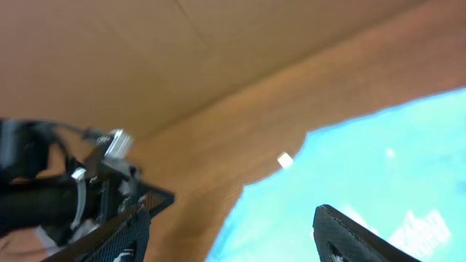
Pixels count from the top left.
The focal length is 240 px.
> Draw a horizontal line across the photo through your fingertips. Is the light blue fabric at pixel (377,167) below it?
No.
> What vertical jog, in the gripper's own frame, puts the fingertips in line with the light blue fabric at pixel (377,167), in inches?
Down: 7.0 in.
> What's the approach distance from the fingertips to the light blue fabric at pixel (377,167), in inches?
12.0 in.
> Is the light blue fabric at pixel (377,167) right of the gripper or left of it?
Right.
